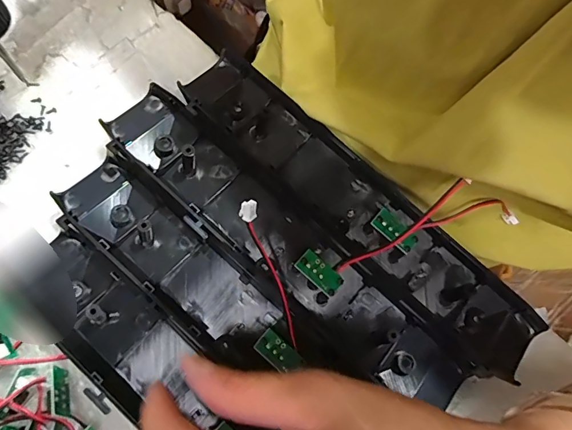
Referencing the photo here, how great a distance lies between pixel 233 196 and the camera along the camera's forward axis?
0.945 feet

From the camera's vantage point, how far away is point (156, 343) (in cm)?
26.1

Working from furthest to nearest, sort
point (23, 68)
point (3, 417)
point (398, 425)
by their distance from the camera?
point (23, 68) → point (3, 417) → point (398, 425)

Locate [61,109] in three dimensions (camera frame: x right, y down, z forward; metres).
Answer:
(-0.153, -0.072, 0.289)

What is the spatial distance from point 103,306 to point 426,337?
20.4cm

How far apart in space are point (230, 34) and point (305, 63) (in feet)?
2.77

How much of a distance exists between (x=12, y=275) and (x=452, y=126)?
254 millimetres

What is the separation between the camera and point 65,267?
265 mm

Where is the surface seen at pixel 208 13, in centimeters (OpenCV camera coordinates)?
(-19.1, -49.7, 104.7)

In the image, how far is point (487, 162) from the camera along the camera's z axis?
16.9cm

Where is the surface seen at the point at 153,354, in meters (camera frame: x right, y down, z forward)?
(-0.082, 0.086, 0.261)

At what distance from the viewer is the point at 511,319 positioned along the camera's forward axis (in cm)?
27.4

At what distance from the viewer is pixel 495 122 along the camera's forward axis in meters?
0.16

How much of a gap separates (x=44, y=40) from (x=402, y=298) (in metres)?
0.30

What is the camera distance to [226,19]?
1054mm

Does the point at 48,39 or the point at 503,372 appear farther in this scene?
the point at 48,39

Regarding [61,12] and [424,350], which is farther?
[61,12]

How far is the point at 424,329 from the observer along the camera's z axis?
27.2 centimetres

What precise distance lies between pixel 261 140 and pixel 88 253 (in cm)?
13.5

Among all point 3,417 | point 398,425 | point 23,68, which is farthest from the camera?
point 23,68

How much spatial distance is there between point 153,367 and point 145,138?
14.6 cm

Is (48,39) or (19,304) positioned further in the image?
(48,39)

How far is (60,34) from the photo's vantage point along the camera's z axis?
11.72 inches
